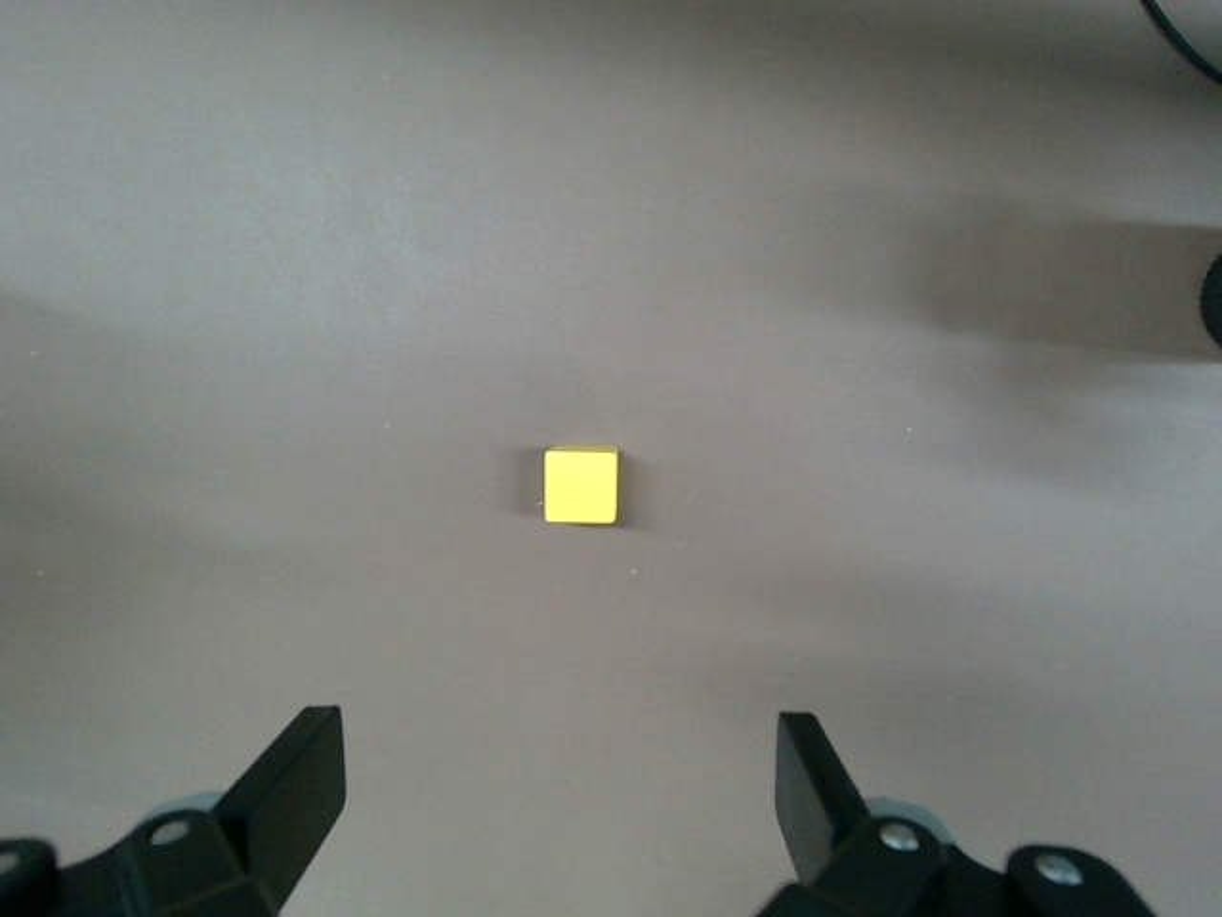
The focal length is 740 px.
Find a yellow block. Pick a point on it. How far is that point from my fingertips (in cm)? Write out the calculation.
Where the fingertips would meet: at (567, 730), depth ≈ 16.4 cm
Yellow block: at (579, 472), depth ≈ 53.8 cm
Forward = object depth - fingertip depth = 53.8 - 16.4 = 37.4 cm
Right of the fingertips ≈ -1.6 cm
Down from the fingertips ≈ -5.2 cm
Straight-line distance = √(forward² + right² + down²) = √(37.4² + (-1.6)² + (-5.2)²) = 37.8 cm
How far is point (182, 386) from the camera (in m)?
0.568
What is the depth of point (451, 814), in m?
0.601
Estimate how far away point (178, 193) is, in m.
0.551
